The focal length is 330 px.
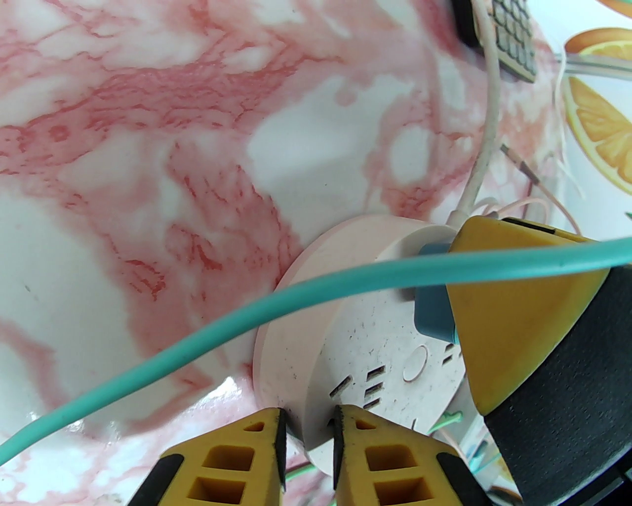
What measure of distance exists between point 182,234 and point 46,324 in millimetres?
45

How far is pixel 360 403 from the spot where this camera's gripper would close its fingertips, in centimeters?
2.2

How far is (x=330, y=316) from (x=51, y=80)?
91 millimetres

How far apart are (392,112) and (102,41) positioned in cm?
10.4

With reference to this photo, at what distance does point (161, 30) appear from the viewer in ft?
0.208

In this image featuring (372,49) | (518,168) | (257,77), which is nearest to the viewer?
(257,77)

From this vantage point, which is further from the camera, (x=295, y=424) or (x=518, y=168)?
(x=518, y=168)

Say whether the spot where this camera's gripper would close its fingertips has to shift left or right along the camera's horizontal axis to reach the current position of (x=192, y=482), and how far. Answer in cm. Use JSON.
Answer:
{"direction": "left", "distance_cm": 1.8}

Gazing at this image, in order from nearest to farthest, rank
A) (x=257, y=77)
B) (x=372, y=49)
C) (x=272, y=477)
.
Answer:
(x=272, y=477)
(x=257, y=77)
(x=372, y=49)

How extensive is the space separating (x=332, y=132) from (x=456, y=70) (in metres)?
0.101

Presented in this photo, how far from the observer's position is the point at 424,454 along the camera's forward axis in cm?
6.1

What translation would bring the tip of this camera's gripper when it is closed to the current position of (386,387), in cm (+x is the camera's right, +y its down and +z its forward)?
(3.2, -0.2, 1.0)

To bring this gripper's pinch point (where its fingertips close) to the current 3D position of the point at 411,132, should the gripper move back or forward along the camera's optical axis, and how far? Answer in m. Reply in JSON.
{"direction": "forward", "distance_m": 0.036}

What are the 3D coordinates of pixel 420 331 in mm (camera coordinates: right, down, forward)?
(34, 23, 95)

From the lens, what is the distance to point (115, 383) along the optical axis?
0.076 metres

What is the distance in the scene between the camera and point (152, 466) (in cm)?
8.6

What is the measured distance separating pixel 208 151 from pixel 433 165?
104 mm

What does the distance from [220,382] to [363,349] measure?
0.046m

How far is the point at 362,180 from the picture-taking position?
0.116 meters

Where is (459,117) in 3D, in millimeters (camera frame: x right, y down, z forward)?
(81, -72, 150)

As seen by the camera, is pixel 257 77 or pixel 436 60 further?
pixel 436 60

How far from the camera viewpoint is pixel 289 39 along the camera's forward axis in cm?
8.6

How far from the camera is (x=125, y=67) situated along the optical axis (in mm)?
61

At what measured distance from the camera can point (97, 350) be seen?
72 mm

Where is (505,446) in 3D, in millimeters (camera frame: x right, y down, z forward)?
(38, 37, 46)

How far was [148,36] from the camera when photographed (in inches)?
2.44
